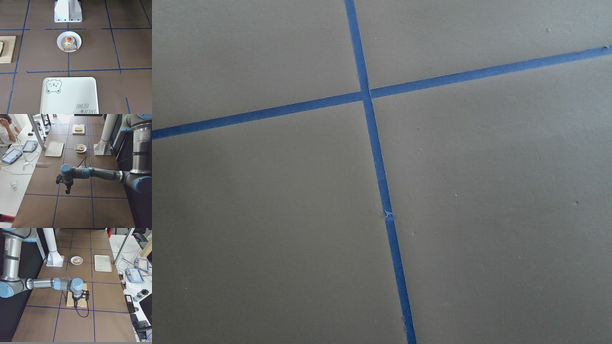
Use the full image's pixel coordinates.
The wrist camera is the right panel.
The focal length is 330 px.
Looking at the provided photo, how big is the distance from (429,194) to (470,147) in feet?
0.22

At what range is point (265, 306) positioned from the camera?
374mm

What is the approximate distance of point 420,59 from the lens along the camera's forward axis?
359 millimetres

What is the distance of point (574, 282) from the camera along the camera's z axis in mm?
373

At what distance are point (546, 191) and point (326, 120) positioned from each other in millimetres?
254

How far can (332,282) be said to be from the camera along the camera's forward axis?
14.66 inches

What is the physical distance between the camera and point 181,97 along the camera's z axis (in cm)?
36.1

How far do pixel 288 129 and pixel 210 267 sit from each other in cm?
17.7

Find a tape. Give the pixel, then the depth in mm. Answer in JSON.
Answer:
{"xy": [368, 94], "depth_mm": 362}

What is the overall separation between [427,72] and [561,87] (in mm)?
146

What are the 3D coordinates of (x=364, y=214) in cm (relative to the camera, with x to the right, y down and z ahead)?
(-1.9, 4.4, 36.8)

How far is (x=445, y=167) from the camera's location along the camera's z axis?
1.200 ft

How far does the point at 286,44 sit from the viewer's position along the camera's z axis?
0.36m

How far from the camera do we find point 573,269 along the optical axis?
1.222ft

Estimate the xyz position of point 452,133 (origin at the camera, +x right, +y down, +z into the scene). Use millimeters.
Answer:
(77, -44, 364)
